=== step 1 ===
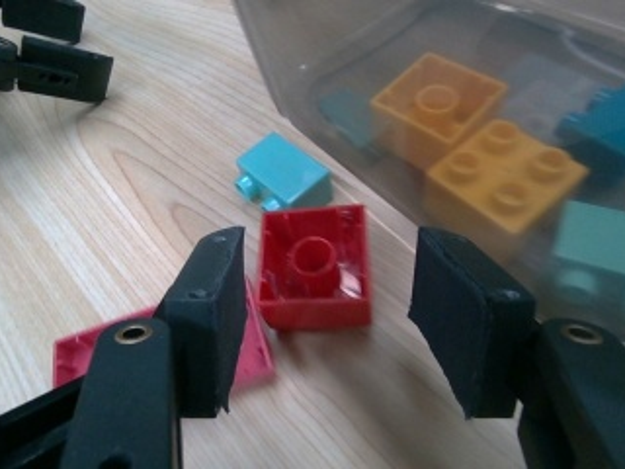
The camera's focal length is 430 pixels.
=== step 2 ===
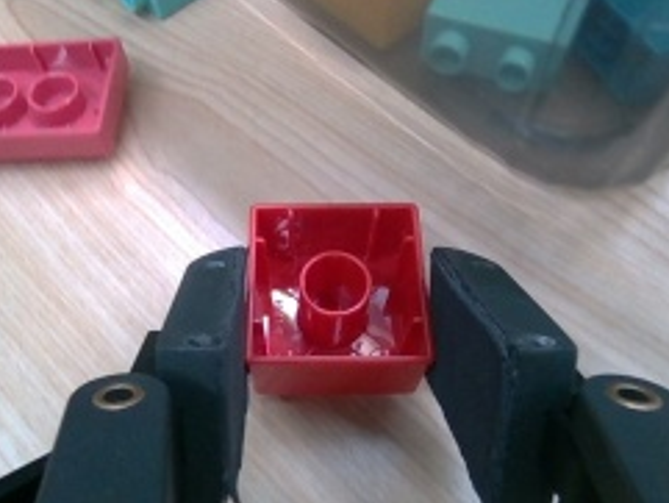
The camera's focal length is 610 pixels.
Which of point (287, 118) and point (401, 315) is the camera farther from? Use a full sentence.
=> Depth comparison of point (287, 118) and point (401, 315): the farther is point (287, 118).
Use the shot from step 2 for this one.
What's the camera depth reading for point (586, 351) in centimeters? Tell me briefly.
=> Point (586, 351) lies at roughly 12.5 centimeters from the camera.
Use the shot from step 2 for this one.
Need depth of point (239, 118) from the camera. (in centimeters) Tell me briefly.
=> The z-distance from the camera to point (239, 118) is 15.7 centimeters.
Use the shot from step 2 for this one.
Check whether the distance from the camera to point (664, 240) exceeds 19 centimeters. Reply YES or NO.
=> NO
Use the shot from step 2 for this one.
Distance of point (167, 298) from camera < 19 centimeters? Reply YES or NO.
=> YES
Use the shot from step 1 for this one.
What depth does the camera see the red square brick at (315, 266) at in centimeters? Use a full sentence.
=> The camera depth at the red square brick at (315, 266) is 12.8 centimeters.
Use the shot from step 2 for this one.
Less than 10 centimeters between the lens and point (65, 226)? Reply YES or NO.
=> NO
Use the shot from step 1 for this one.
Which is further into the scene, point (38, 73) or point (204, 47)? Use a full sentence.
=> Between point (38, 73) and point (204, 47), the more distant from the lens is point (204, 47).
